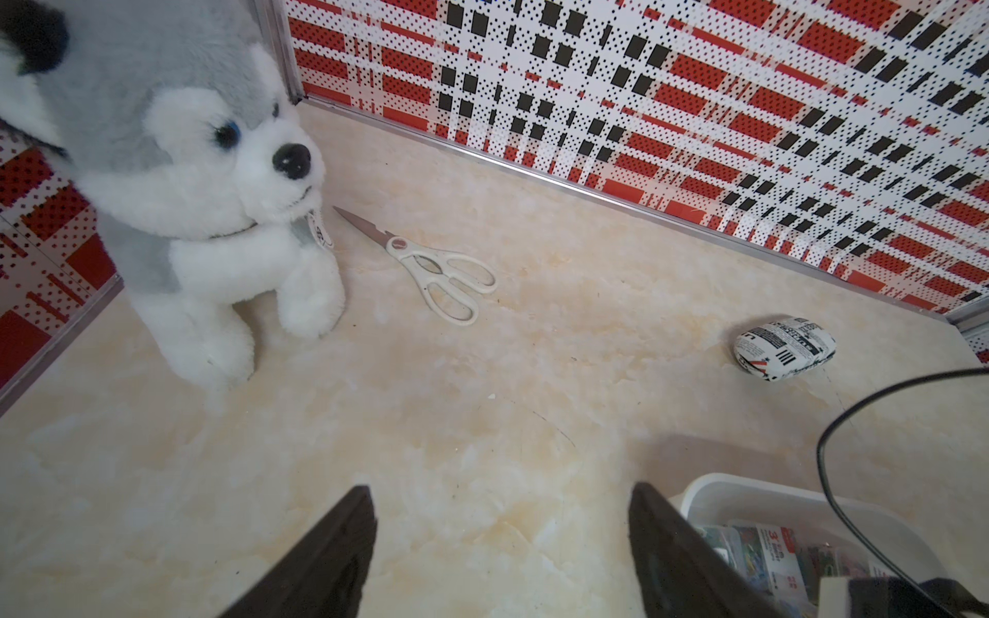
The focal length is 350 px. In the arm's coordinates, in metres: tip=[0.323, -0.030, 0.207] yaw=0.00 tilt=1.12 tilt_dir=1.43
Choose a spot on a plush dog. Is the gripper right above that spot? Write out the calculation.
Plush dog: at (142, 86)
Spot straight below the gripper: (428, 547)
Error right in the picture ≈ -0.148 m
Error up in the picture ≈ 0.132 m
Picture right, in the arm's axes = (cos(yaw), sin(yaw)) = (cos(0.00), sin(0.00)) = (1.000, 0.000)
Picture up, in the arm's axes = (-sin(yaw), cos(yaw)) = (0.000, 1.000)
Move = error right × picture right + error up × picture up = -0.148 × (1.000, 0.000) + 0.132 × (0.000, 1.000) = (-0.148, 0.132) m
Goal = tip + move = (0.323, -0.030) + (-0.148, 0.132) = (0.175, 0.102) m
Distance to move = √((-0.148)² + 0.132²) = 0.198 m
Lined up (within 0.02 m)? 0.198 ≥ 0.02, so no
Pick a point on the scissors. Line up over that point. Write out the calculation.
Scissors: at (427, 262)
Spot straight below the gripper: (428, 547)
Error right in the picture ≈ -0.029 m
Error up in the picture ≈ 0.241 m
Picture right, in the arm's axes = (cos(yaw), sin(yaw)) = (cos(0.00), sin(0.00)) = (1.000, 0.000)
Picture up, in the arm's axes = (-sin(yaw), cos(yaw)) = (0.000, 1.000)
Move = error right × picture right + error up × picture up = -0.029 × (1.000, 0.000) + 0.241 × (0.000, 1.000) = (-0.029, 0.241) m
Goal = tip + move = (0.323, -0.030) + (-0.029, 0.241) = (0.294, 0.211) m
Distance to move = √((-0.029)² + 0.241²) = 0.243 m
Lined up to begin with (within 0.02 m)? 0.243 ≥ 0.02, so no
